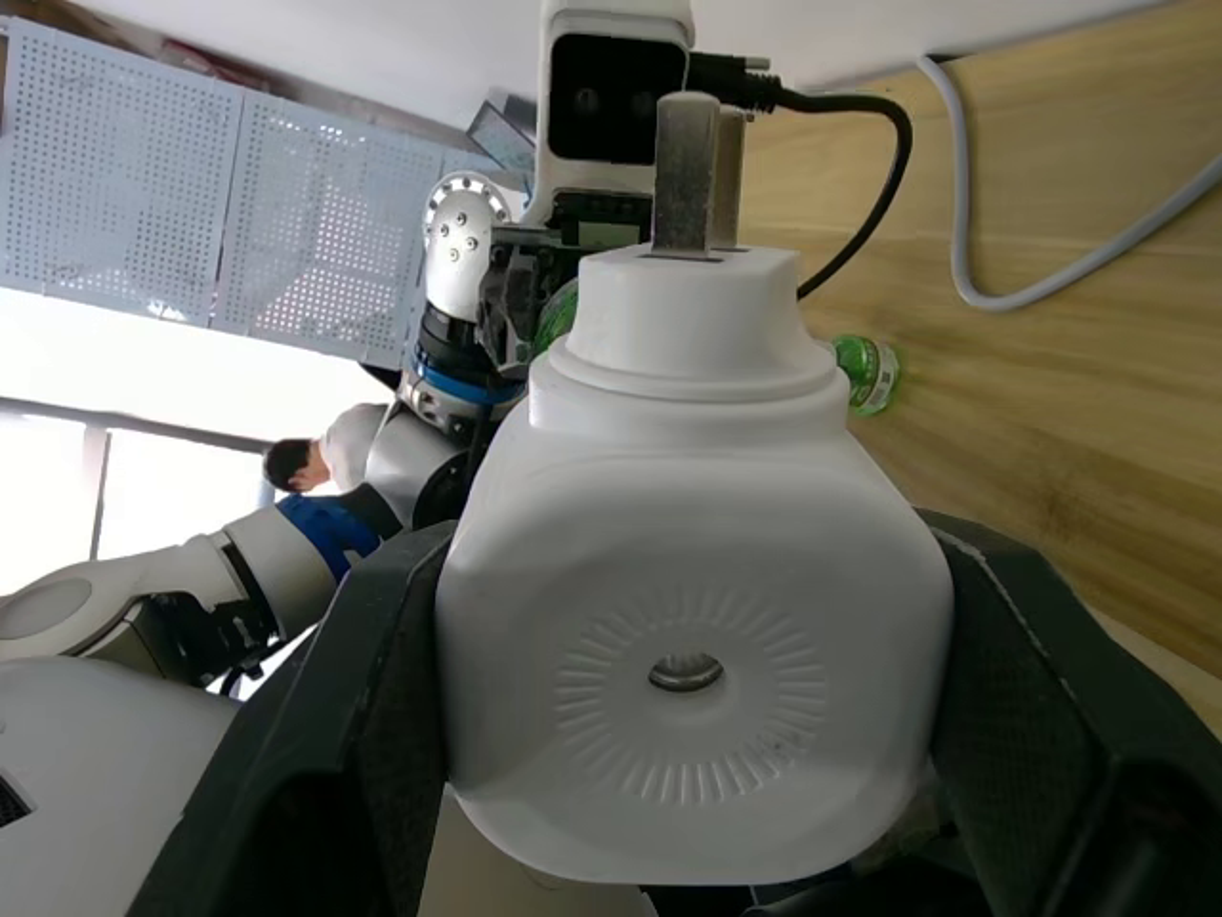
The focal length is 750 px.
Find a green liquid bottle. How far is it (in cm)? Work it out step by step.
Position in the image: (867, 362)
Opposite edges: (861, 337), (882, 409)
Apparent size = sqrt((882 - 861)^2 + (409 - 337)^2) = 75 px
Real size ≈ 4.4 cm
Depth = focal length * real size / apparent size = 750 * 4.4 / 75 = 44.0 cm
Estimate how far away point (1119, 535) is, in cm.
30.2
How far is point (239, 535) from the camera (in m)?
0.351
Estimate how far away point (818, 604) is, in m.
0.076
